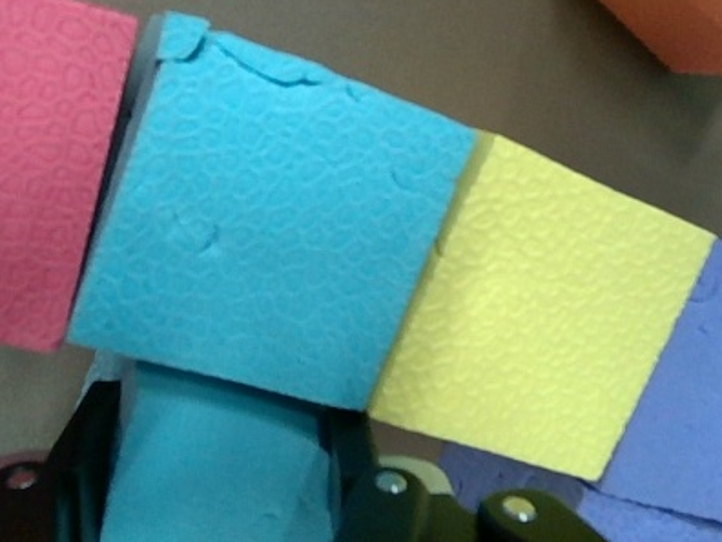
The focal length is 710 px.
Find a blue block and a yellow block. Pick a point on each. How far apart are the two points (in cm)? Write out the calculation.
Blue block: at (272, 214), depth ≈ 12.4 cm
Yellow block: at (556, 283), depth ≈ 13.8 cm
Difference in the image plane ≈ 5.8 cm
Depth difference = 13.8 − 12.4 = 1.4 cm
Distance = √(difference in the image plane² + depth difference²) = √(5.8² + 1.4²) = 6.0 cm
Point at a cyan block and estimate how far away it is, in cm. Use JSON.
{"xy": [216, 517], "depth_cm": 13.4}
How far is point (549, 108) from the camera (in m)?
0.20
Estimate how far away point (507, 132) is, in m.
0.20
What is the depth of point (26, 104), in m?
0.11
